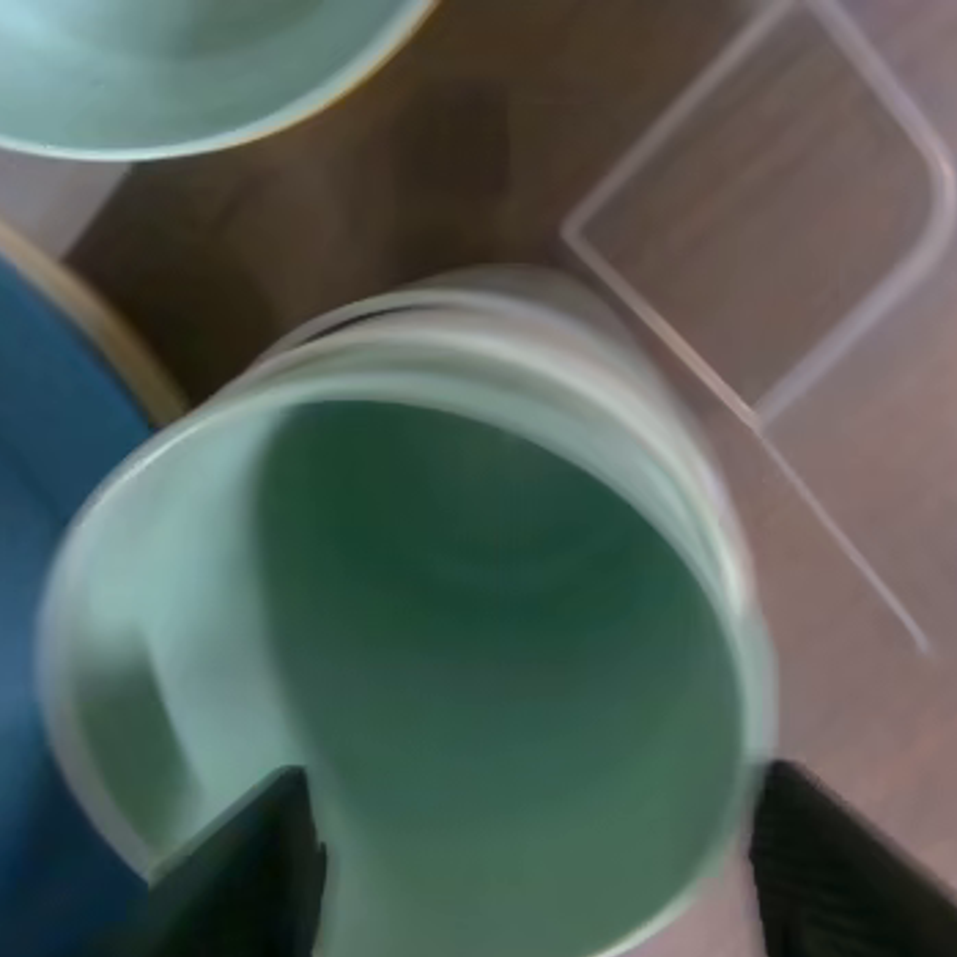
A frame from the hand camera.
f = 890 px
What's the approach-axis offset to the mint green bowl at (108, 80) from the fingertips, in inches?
Roughly 4.0 in ahead of the tips.

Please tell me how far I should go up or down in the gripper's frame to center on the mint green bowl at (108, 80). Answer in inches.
The gripper should go 2.7 in up.

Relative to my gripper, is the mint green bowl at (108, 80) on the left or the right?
Left, no doubt.

